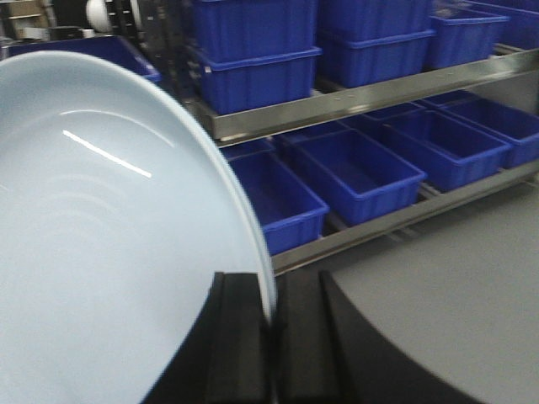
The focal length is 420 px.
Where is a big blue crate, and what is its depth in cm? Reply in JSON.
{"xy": [257, 174], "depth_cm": 187.6}
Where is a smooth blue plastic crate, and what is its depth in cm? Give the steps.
Pixel: (261, 82)
Opposite edges: (200, 84), (313, 78)
Apparent size = √((313 - 200)² + (84 - 78)²) = 113 px
Actual size ≈ 34.8 cm
Depth = focal length × actual size / apparent size = 420 × 34.8 / 113 = 129.3 cm
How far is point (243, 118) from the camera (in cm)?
124.9
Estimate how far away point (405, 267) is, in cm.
181.6
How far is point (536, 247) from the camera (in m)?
1.877
